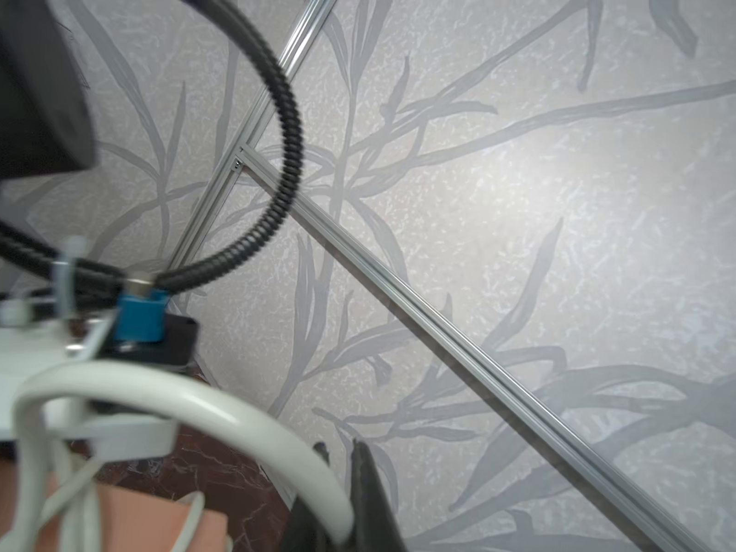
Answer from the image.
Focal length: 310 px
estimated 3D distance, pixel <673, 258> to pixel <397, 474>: 17.6 inches.
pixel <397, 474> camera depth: 19.3 inches.
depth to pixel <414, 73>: 21.2 inches.
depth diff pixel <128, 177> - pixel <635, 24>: 3.8 inches.
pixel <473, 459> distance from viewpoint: 18.0 inches.
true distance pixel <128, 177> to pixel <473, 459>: 28.3 inches.
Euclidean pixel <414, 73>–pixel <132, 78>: 18.0 inches.
